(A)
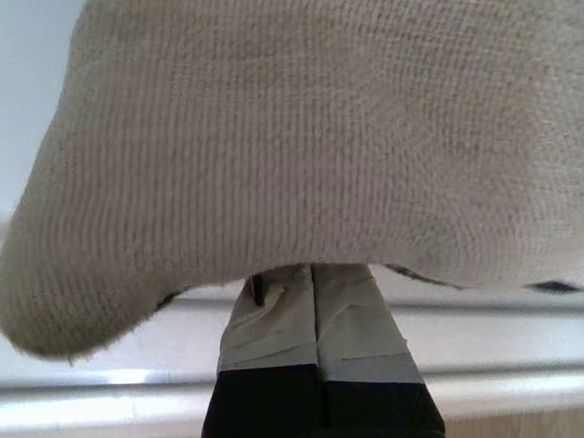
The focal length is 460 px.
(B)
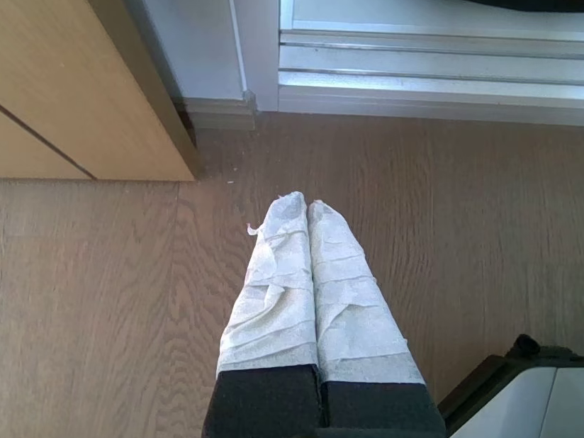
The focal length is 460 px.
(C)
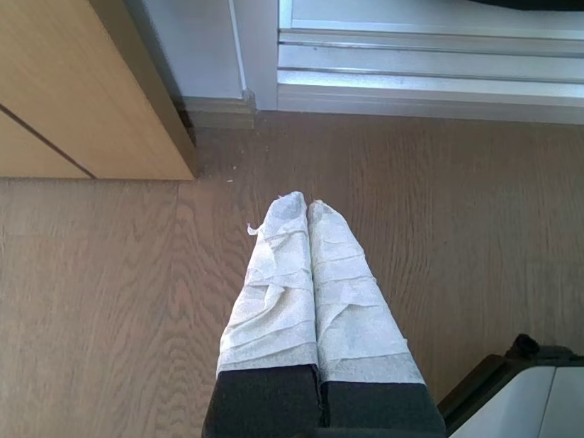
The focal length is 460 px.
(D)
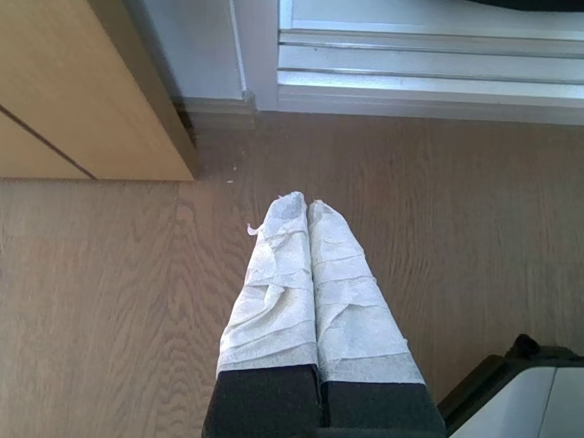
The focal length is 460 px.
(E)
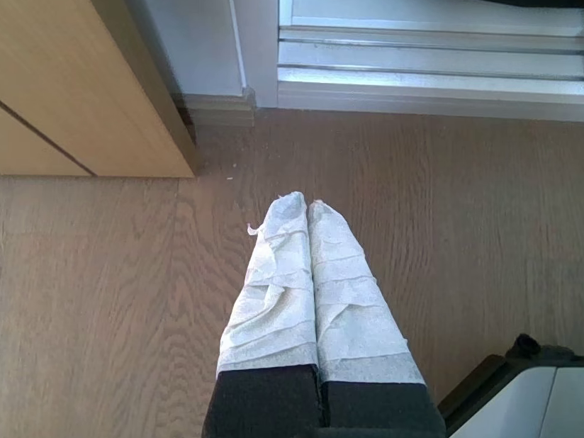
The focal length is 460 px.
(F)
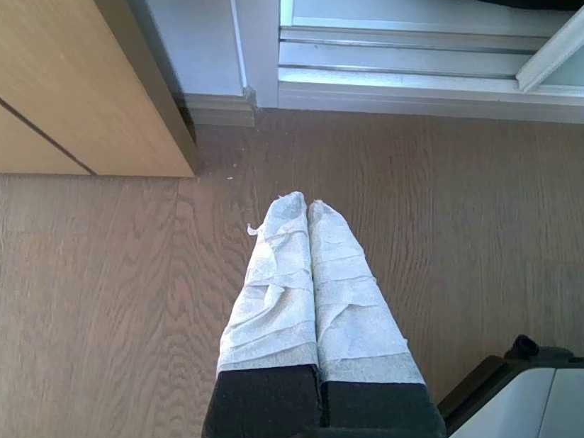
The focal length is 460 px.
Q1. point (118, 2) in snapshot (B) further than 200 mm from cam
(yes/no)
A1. Yes.

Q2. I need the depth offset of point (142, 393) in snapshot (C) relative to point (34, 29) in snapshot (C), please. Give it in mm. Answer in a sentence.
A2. That's about 325 mm.

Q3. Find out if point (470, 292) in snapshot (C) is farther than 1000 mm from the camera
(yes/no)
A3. No.

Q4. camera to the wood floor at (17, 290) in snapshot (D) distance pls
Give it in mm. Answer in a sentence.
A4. I'd estimate 676 mm.

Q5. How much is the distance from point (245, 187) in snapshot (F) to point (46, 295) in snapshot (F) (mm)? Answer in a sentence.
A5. The distance is about 349 mm.

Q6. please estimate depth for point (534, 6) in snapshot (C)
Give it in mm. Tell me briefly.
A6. Maybe 665 mm.

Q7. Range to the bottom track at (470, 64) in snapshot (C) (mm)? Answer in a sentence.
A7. That's 716 mm.

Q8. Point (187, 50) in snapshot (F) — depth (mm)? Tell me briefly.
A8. 575 mm from the camera.

